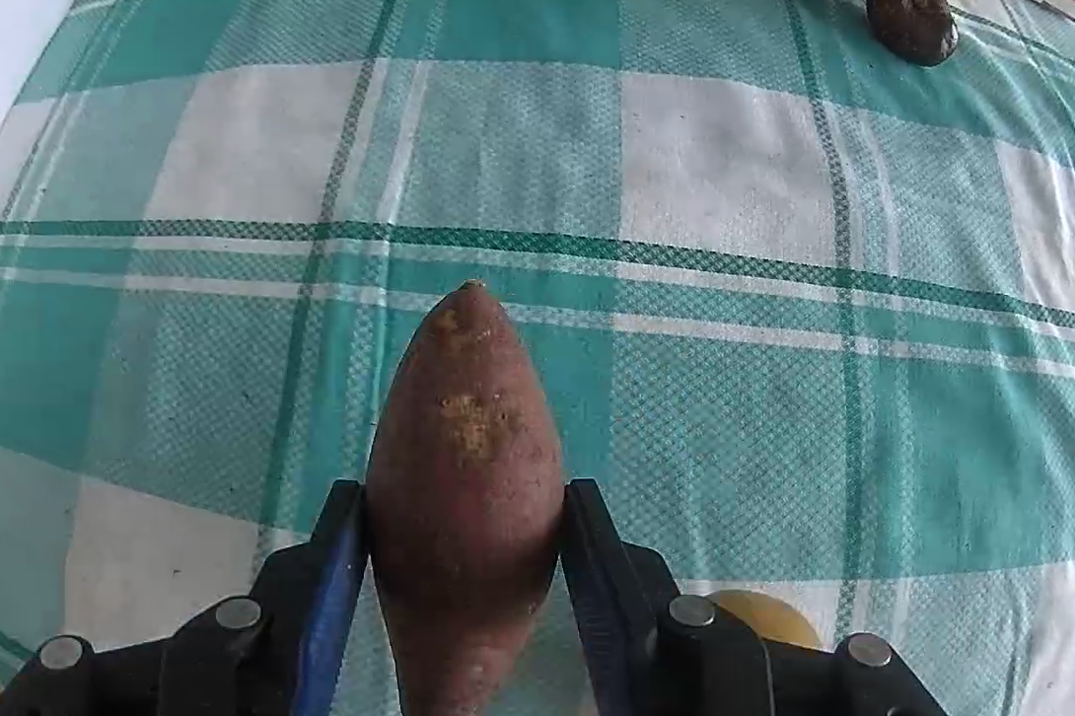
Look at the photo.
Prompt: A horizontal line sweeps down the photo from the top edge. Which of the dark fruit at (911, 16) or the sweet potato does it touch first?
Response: the dark fruit

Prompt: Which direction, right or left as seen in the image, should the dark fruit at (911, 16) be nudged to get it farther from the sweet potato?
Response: right

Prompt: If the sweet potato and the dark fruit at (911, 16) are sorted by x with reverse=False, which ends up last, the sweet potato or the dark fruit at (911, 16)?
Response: the dark fruit

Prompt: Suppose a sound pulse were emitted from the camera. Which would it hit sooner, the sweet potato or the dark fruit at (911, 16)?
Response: the sweet potato

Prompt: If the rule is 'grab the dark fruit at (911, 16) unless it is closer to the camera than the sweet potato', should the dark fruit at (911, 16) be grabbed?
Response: yes

